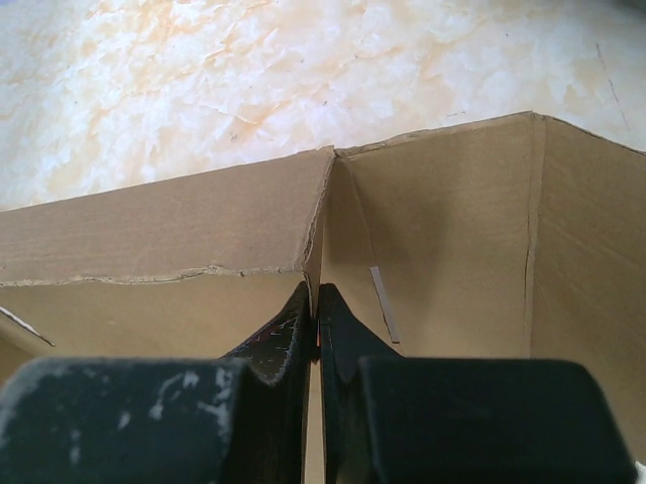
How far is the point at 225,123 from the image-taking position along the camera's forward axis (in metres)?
0.357

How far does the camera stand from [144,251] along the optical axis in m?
0.119

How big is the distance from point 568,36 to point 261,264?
290 millimetres

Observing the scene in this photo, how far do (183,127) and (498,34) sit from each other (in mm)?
279

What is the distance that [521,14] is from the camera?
282 mm

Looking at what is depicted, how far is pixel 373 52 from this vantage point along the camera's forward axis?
31.8 centimetres

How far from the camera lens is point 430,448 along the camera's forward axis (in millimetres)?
29

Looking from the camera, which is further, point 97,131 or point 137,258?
point 97,131

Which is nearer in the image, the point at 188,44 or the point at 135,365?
the point at 135,365

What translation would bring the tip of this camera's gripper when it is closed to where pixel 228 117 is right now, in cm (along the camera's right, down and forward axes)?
(-8.2, -13.6, 20.8)

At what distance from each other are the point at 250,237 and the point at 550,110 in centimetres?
24.5

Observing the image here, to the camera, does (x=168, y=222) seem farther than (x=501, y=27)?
No

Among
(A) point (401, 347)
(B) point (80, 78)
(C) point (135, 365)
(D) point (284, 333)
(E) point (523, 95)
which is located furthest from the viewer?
(B) point (80, 78)

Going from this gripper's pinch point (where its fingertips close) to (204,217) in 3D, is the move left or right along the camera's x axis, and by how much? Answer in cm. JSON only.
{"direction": "left", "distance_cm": 3.4}

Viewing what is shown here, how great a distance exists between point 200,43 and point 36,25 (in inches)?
11.34

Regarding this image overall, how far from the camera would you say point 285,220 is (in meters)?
0.113

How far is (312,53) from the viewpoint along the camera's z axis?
341 mm

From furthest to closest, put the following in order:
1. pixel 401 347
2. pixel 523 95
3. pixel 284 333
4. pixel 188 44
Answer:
pixel 188 44
pixel 523 95
pixel 401 347
pixel 284 333

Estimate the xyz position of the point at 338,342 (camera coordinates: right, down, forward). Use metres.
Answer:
(0.004, 0.022, 0.090)

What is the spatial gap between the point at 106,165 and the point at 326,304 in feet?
1.215

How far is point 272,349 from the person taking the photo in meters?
0.086

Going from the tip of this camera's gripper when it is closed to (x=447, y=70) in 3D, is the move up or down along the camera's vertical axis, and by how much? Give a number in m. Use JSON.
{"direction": "up", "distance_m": 0.151}

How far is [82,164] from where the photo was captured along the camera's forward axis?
0.414 meters

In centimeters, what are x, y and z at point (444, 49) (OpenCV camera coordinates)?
(9.2, -14.8, 29.7)

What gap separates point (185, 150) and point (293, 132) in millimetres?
110

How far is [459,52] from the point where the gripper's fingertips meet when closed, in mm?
242

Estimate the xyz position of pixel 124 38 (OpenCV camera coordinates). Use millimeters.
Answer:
(-222, -231, 438)
